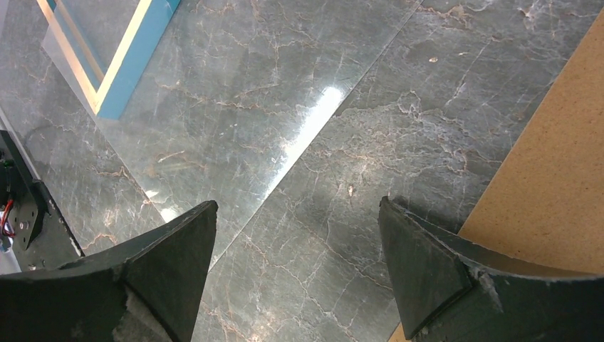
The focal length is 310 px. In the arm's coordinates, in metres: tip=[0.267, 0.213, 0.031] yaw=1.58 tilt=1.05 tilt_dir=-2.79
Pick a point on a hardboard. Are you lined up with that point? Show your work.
Hardboard: at (535, 220)
Going straight down, the gripper lands at: (321, 205)
Gap right in the image: about 0.096 m
Gap up in the image: about -0.005 m
Image right, in the arm's axes = (cos(yaw), sin(yaw)) = (cos(1.58), sin(1.58)) = (-0.009, 1.000)
Image up, in the arm's axes = (-sin(yaw), cos(yaw)) = (-1.000, -0.009)
Move = gap right * image right + gap up * image up = 0.096 * (-0.009, 1.000) + (-0.005) * (-1.000, -0.009) = (0.004, 0.096) m
Goal = tip + move = (0.267, 0.213) + (0.004, 0.096) = (0.271, 0.309) m
Distance to move = sqrt(0.004^2 + 0.096^2) = 0.096 m
Lined up (within 0.02 m)? 0.096 >= 0.02, so no
